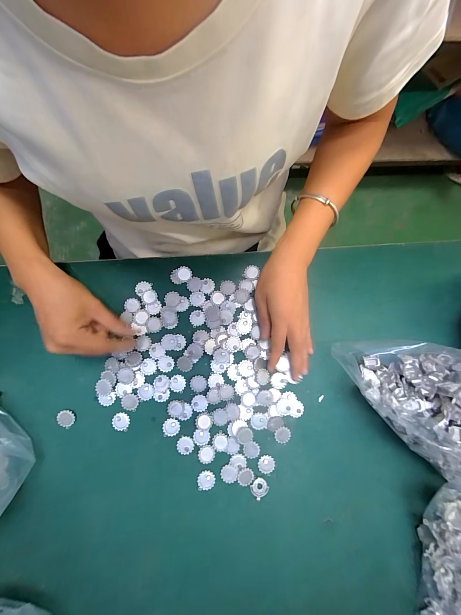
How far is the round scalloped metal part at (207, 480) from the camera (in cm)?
30.6
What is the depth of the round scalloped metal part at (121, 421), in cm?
31.3
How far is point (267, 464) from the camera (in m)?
0.31
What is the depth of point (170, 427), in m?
0.31
